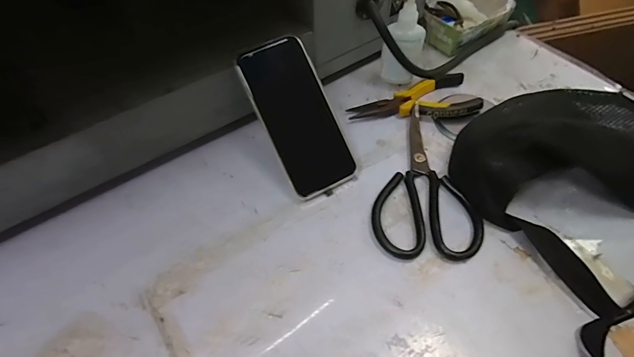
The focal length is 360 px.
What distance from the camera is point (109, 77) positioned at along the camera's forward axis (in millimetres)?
439

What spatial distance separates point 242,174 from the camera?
0.40 meters

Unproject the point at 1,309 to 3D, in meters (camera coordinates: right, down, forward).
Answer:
(-0.288, 0.119, 0.329)

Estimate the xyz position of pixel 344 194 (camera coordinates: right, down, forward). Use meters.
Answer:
(0.029, 0.017, 0.385)

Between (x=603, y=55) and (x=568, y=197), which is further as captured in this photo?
(x=603, y=55)

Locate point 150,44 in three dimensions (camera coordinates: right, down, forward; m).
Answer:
(-0.220, -0.177, 0.477)

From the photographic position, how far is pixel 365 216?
14.57 inches

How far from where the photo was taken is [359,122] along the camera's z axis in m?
0.44

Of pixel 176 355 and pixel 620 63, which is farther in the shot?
pixel 620 63

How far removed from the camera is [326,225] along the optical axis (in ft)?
1.19

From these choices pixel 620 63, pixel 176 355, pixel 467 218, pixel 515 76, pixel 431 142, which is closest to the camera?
pixel 176 355

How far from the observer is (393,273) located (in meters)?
0.33

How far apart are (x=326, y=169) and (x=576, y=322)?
0.26 metres

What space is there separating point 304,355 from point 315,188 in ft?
0.53

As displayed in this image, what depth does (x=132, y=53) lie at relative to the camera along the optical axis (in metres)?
0.46

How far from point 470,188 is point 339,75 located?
232 mm

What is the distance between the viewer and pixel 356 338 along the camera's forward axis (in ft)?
0.98

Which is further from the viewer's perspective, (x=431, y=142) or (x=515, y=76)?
(x=515, y=76)

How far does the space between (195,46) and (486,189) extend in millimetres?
418

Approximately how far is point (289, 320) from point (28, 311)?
238mm

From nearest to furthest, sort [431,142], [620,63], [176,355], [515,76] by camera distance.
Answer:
[176,355]
[431,142]
[515,76]
[620,63]

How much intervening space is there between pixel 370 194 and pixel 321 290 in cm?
11.6

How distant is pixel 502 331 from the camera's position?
0.30 m
